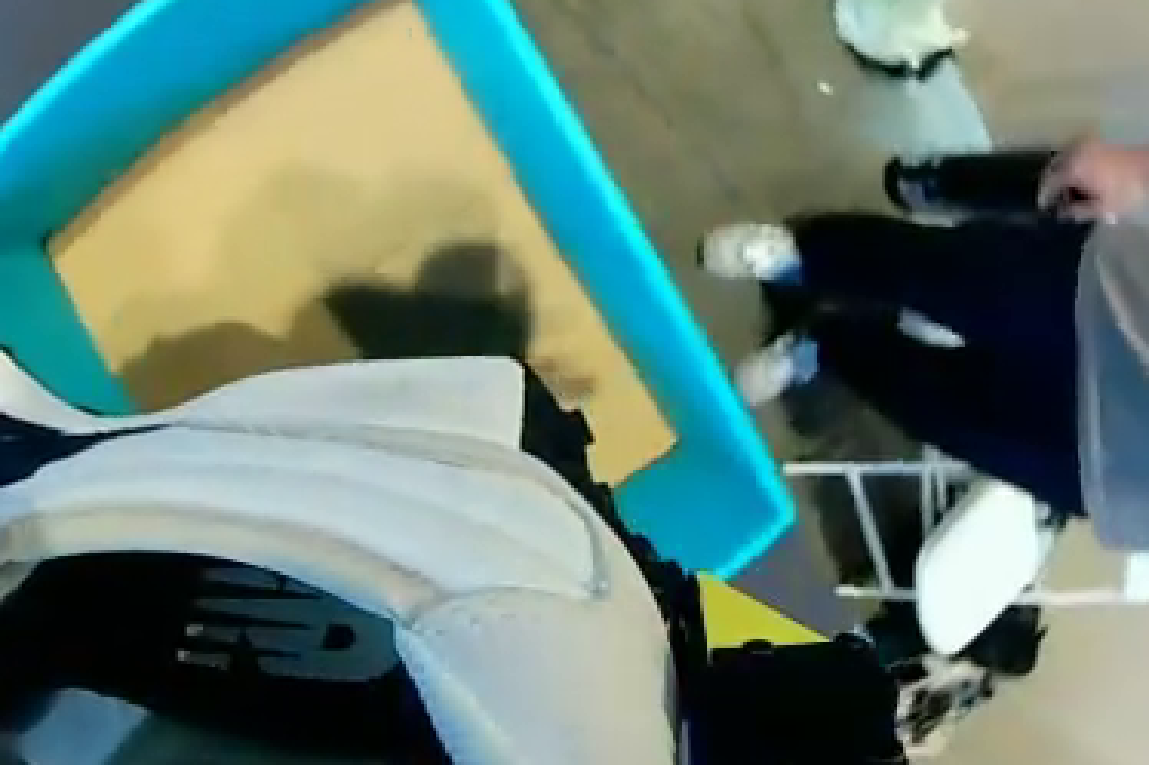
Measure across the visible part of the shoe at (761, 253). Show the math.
True size: about 19.1 cm
Endpoints: (701, 253), (797, 253)
Size in pixels = 797 - 701 = 96 px
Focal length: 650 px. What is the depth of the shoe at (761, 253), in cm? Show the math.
Distance from the camera = focal length * true size / size in pixels = 650 * 19.1 / 96 = 129.3 cm
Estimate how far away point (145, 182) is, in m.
0.29
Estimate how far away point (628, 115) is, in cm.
119.2
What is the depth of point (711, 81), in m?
1.24
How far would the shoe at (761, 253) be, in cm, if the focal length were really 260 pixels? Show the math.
Distance from the camera = focal length * true size / size in pixels = 260 * 19.1 / 96 = 51.7 cm
